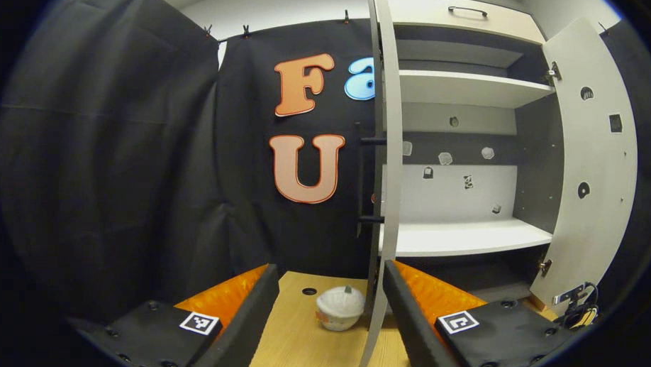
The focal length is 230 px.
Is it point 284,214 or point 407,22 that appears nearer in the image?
point 407,22

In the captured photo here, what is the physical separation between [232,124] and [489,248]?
1211mm

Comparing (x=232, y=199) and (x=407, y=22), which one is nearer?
(x=407, y=22)

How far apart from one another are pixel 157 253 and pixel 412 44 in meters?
1.22

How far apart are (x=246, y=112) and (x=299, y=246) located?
0.82m

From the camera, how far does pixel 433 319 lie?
76 millimetres

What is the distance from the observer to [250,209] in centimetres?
109.9

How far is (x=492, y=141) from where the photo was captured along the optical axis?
610mm

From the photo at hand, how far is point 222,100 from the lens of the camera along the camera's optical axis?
41.17 inches

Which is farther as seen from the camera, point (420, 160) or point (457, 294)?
point (420, 160)

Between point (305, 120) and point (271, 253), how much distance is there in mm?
784

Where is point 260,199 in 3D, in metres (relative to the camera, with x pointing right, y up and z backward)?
(-0.321, -0.092, -1.091)

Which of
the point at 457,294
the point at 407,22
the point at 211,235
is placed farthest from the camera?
the point at 211,235

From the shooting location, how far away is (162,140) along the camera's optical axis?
27.82 inches

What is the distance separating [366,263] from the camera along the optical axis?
1042mm

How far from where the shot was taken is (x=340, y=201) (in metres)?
1.03

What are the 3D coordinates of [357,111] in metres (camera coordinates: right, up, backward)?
(0.147, 0.371, -0.971)

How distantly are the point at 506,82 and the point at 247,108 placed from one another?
1124mm

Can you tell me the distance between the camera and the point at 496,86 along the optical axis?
1.353 ft

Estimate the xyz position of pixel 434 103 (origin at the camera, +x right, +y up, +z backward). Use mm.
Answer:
(353, 284, -629)

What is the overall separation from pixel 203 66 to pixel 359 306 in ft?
4.47

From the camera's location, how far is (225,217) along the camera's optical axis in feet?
3.35

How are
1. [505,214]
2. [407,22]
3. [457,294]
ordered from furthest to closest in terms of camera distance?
1. [505,214]
2. [407,22]
3. [457,294]
